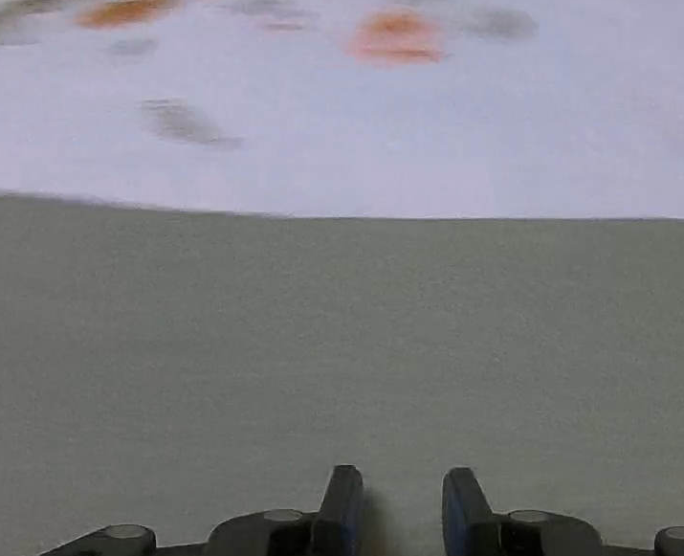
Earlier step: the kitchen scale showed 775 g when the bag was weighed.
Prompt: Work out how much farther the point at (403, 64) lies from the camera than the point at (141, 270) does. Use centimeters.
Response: Approx. 13.1 cm

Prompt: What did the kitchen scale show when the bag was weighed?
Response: The kitchen scale showed 775 g.

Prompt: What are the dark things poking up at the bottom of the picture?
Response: Gripper fingers

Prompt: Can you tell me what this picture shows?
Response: A blurry close view of a plain grey-green surface beside a pale fabric-like area with orange and grey patches, with dark gripper parts along the bottom edge.

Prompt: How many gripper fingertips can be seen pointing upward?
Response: Two

